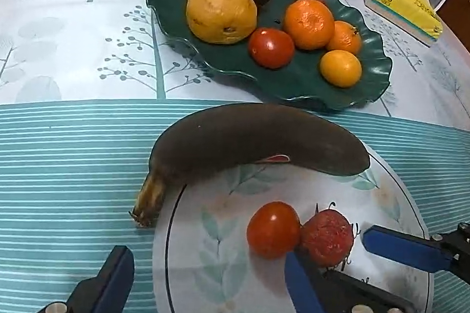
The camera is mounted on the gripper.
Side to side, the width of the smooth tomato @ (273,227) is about 2.9 cm.
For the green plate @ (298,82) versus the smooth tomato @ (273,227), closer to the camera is the smooth tomato.
